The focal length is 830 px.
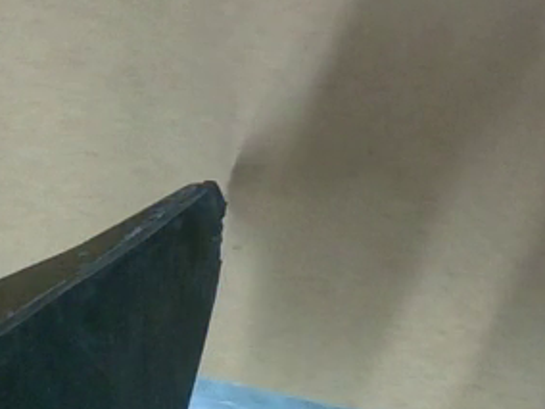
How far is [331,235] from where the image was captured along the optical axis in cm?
16.7

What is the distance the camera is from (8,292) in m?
0.105

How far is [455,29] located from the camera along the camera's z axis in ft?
0.476

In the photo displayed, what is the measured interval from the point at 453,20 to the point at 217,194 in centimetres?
5.2

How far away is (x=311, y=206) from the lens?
16.6 cm

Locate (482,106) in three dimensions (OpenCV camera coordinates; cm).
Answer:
(3.8, -1.8, 14.8)

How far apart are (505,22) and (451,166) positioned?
0.029 meters

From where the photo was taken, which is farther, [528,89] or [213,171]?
[213,171]

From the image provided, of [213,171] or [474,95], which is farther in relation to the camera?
[213,171]

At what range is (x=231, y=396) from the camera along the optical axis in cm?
18.7

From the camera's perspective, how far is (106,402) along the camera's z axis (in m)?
0.112

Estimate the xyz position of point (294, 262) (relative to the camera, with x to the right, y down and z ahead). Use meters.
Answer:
(0.005, 0.011, 0.171)

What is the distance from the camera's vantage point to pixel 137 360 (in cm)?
12.0

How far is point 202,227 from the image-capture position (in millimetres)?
144

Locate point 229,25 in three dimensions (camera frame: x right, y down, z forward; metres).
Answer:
(-0.008, -0.034, 0.160)

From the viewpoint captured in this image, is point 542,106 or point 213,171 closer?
point 542,106

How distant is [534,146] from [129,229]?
7.2cm

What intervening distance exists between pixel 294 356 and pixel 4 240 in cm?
6.6

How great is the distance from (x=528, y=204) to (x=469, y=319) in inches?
1.06

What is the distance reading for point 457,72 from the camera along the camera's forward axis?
14.8 centimetres

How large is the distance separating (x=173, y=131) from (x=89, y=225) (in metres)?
0.029
